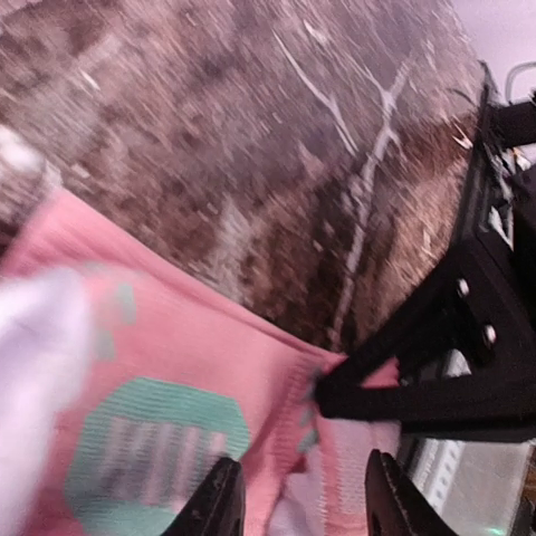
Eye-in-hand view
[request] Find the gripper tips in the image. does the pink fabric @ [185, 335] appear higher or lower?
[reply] higher
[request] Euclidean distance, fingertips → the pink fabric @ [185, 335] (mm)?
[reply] 49 millimeters
